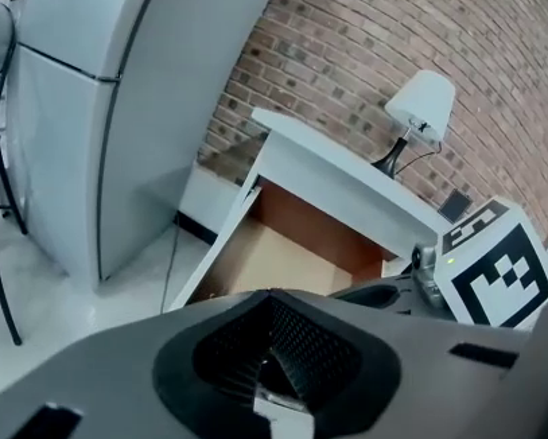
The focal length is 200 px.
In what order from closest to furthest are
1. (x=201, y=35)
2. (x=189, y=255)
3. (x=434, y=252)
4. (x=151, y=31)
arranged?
1. (x=434, y=252)
2. (x=151, y=31)
3. (x=201, y=35)
4. (x=189, y=255)

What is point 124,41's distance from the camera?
0.205 metres

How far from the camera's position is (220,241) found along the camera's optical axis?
0.920ft

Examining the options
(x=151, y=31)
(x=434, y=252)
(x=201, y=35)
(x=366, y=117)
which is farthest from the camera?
(x=366, y=117)

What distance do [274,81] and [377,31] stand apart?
455 millimetres

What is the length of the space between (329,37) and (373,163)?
0.509 metres

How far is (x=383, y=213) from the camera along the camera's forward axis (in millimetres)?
299

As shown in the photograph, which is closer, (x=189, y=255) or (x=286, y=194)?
(x=286, y=194)

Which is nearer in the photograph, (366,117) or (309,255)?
(309,255)

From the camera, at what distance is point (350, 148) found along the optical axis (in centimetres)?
76.2

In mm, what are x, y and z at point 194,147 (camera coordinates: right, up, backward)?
(-322, 288, -751)

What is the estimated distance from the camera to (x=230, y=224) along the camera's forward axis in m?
0.301

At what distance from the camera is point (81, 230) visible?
0.387m

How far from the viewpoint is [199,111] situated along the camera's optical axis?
60.7 cm

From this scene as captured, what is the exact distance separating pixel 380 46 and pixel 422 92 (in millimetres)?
291

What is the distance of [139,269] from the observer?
2.379 feet

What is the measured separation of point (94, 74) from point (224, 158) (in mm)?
663

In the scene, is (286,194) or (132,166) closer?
(286,194)

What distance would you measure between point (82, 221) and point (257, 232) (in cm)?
41.8

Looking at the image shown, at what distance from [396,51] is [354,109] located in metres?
0.291

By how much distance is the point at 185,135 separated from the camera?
2.031 feet

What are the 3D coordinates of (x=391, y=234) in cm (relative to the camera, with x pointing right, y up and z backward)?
(19.4, -2.9, -31.6)

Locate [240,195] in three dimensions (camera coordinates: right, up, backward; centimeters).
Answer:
(-5.7, 3.9, -33.7)
